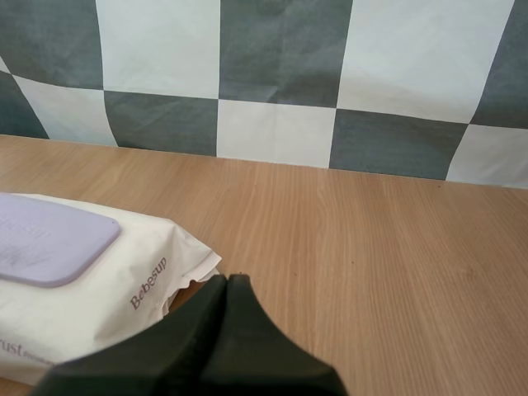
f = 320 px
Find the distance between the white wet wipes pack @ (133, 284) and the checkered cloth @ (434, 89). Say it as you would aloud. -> thirty-eight centimetres
